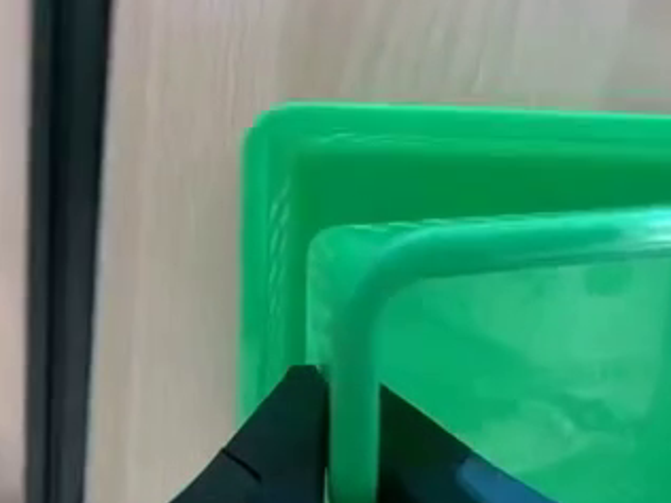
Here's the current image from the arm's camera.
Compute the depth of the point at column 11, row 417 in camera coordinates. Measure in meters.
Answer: It's roughly 0.21 m from the lens.
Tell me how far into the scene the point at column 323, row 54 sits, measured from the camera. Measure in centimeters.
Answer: Estimated at 17 cm.
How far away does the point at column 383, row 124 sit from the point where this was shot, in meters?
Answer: About 0.18 m from the camera.
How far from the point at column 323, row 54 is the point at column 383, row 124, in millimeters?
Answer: It's about 23 mm.
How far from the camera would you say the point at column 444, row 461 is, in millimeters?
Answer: Around 73 mm.
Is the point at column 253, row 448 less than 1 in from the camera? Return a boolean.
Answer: false
